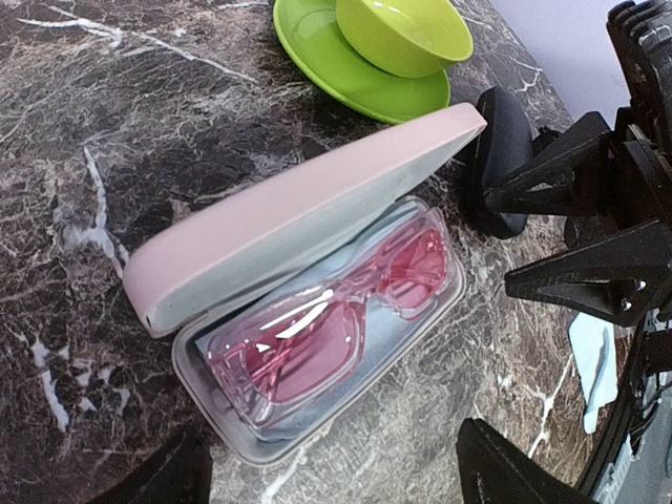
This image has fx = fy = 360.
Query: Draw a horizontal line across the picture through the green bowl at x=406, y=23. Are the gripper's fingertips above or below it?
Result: below
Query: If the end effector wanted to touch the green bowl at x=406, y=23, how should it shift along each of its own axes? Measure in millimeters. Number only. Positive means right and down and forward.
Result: [64, -160, 253]
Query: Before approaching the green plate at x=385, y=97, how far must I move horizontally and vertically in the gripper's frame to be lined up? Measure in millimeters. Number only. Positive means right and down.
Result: [38, -92]
